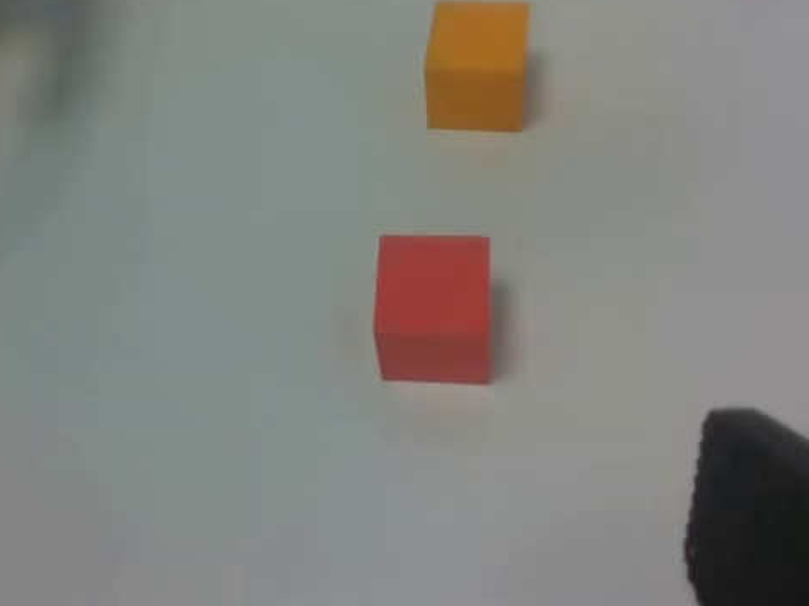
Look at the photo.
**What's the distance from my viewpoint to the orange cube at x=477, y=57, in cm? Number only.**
43.1

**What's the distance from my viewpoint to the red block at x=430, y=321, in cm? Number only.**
36.2

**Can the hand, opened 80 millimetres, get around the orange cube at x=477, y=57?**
Yes

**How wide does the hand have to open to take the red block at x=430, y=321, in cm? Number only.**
3.9

